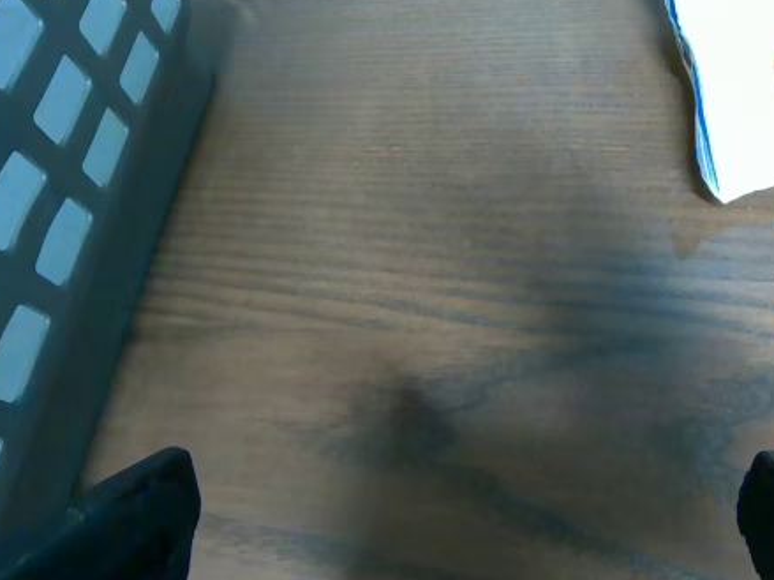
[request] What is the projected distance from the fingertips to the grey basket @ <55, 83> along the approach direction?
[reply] 4in
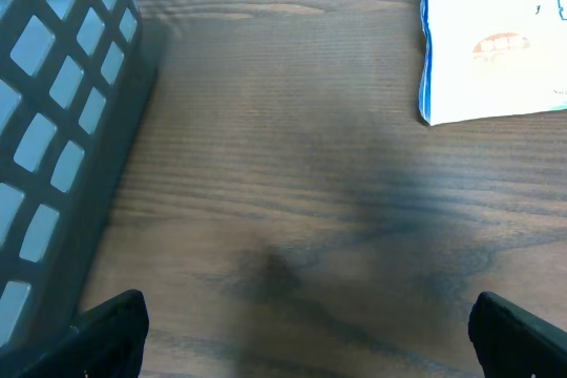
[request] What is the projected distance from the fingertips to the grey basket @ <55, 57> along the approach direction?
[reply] 4in
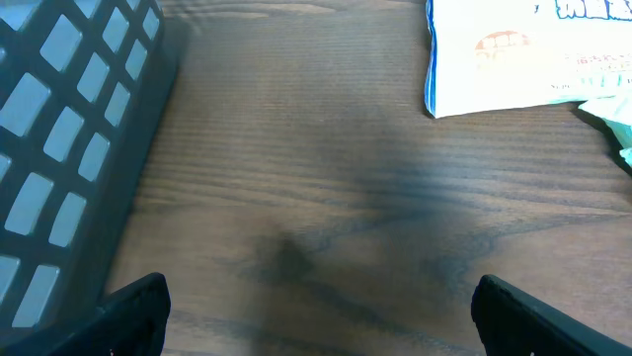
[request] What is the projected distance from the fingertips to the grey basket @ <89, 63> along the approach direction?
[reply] 4in
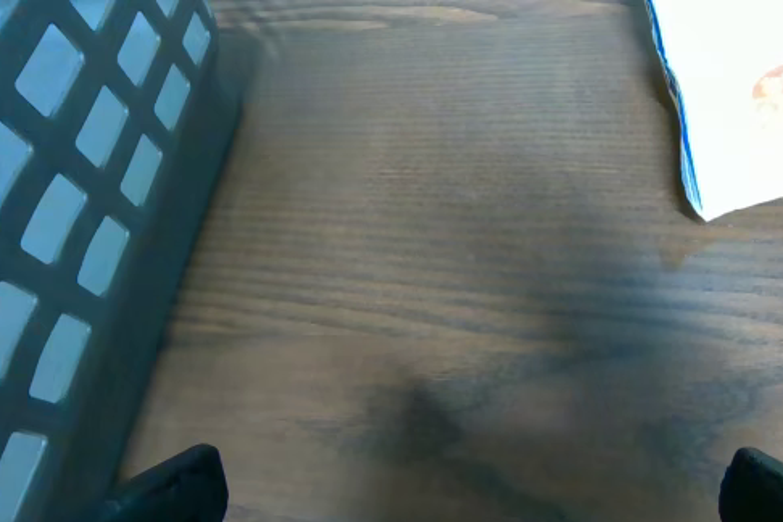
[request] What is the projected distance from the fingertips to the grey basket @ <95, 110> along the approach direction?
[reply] 4in
